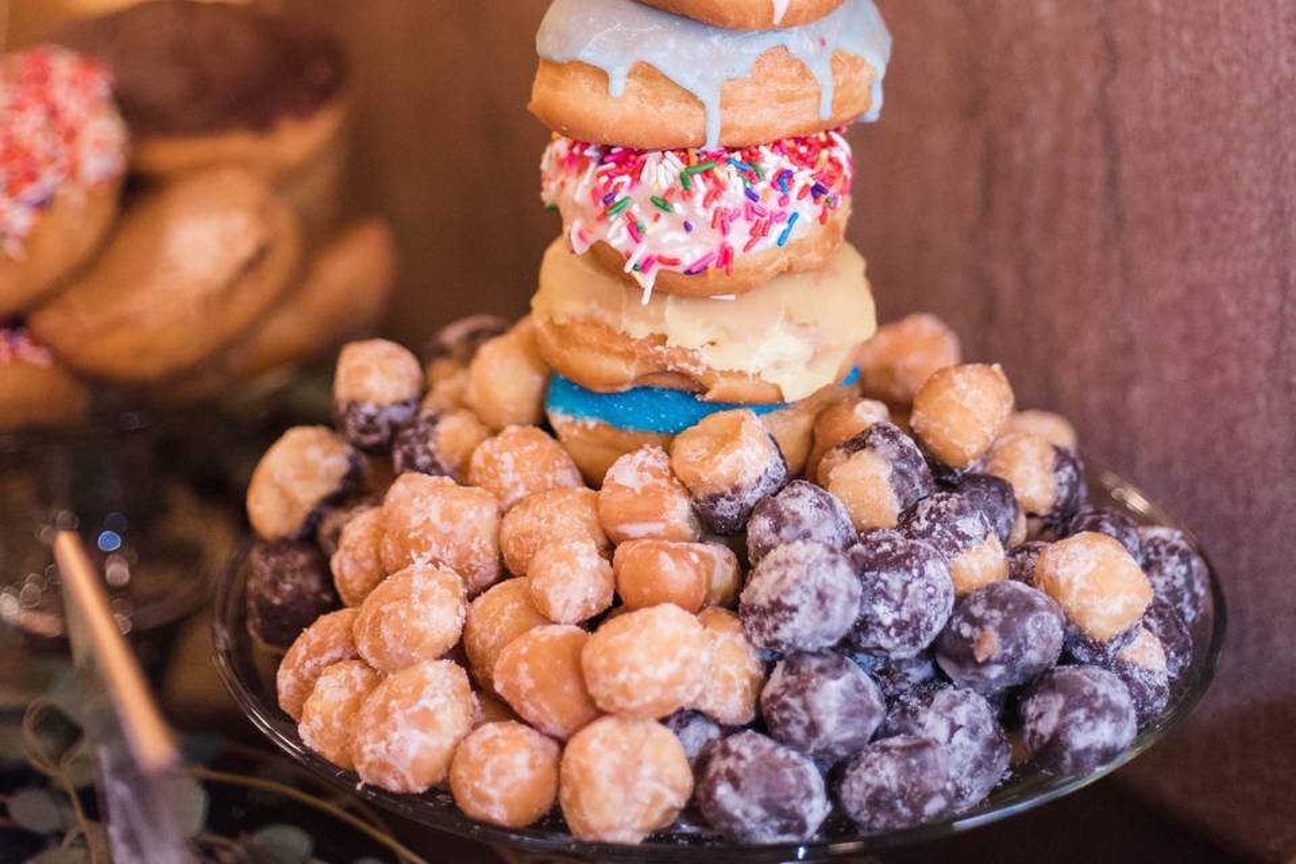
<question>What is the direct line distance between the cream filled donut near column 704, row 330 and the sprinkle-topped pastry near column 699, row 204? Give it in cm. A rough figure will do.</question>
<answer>4 cm.</answer>
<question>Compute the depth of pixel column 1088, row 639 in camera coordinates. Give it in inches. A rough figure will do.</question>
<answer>21 in.</answer>
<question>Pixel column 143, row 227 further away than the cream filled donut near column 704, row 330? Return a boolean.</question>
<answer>True</answer>
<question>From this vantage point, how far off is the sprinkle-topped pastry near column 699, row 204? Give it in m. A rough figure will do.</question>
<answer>0.54 m.</answer>
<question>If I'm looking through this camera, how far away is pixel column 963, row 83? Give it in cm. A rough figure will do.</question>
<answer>69 cm.</answer>
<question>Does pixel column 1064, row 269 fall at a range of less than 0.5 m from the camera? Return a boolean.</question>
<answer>False</answer>
